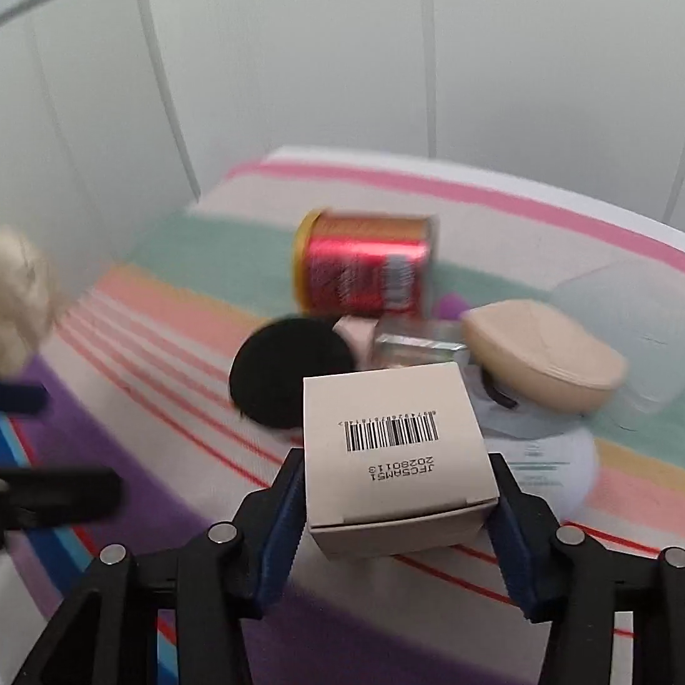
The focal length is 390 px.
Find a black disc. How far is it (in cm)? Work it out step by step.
Pixel: (291, 349)
Edge pixels: (244, 413), (330, 323)
Size in the image = sqrt((330 - 244)^2 + (413 - 323)^2) = 124 px
Real size ≈ 5.2 cm
Depth = focal length * real size / size in the image = 390 * 5.2 / 124 = 16.4 cm
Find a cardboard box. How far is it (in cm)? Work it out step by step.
Pixel: (398, 468)
Edge pixels: (306, 470), (486, 451)
Size in the image = sqrt((486 - 306)^2 + (470 - 451)^2) = 181 px
Real size ≈ 5.1 cm
Depth = focal length * real size / size in the image = 390 * 5.1 / 181 = 11.0 cm
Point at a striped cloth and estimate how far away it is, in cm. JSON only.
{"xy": [391, 665], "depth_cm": 10.9}
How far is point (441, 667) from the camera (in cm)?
10.8
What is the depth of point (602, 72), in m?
0.400
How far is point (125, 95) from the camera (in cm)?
70.2
